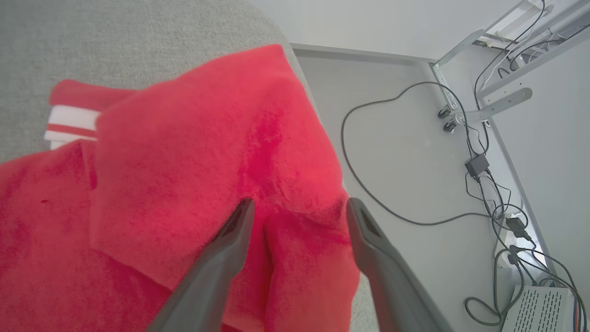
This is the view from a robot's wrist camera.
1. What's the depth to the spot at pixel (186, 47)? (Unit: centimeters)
Approximately 20.6 centimeters.
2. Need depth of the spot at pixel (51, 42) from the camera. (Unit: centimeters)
Approximately 17.0 centimeters.
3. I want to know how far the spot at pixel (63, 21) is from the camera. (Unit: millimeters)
Approximately 181 millimeters.
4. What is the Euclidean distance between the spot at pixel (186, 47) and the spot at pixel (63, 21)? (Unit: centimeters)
Approximately 10.1 centimeters.
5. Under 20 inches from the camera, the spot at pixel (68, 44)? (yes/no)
Yes.
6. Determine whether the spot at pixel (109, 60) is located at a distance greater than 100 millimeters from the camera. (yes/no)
Yes.
